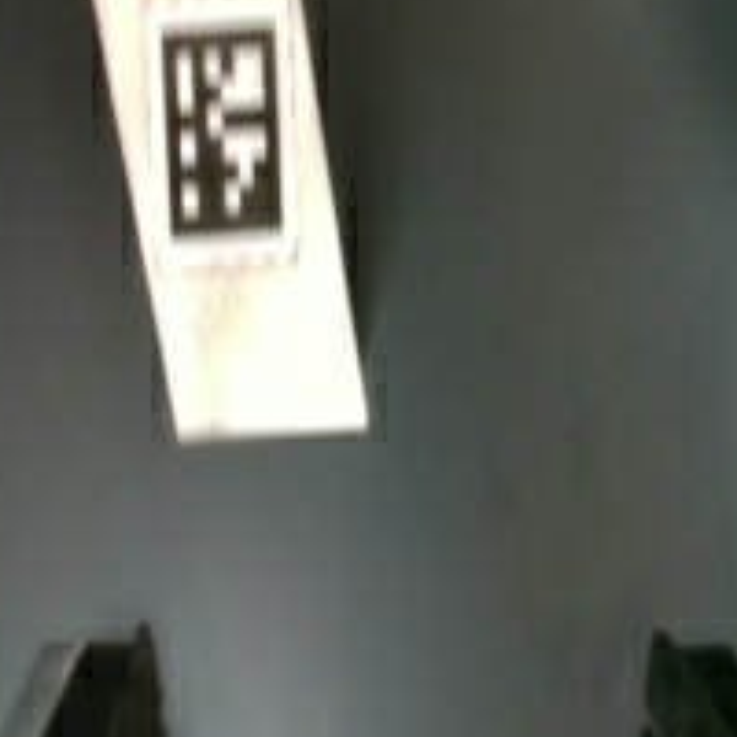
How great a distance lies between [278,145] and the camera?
4.16 inches

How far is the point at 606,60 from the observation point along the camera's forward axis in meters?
0.142

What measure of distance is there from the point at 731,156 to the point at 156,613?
157mm

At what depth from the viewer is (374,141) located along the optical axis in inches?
5.55

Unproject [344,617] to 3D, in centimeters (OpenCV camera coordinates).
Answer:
(-0.6, 3.6, 15.0)

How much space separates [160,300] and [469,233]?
0.074 m

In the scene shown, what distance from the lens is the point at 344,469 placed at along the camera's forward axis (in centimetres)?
14.7

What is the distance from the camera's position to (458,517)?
0.149 m

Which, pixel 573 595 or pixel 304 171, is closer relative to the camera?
pixel 304 171

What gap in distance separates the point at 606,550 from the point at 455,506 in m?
0.040

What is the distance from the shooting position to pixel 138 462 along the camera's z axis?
14.4cm

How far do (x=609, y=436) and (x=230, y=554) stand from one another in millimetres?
98

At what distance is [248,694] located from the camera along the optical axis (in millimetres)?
150

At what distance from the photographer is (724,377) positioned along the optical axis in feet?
0.490

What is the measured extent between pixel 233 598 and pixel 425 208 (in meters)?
0.074

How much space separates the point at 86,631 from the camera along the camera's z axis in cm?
14.7

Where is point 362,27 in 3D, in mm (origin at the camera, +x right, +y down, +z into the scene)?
(-1, -46, 139)

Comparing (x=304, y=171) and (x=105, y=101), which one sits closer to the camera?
(x=304, y=171)

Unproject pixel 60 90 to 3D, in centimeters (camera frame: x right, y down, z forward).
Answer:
(-7.2, -3.7, 13.7)

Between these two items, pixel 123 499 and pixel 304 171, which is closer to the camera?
pixel 304 171

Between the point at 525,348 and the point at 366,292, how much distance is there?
0.041 metres
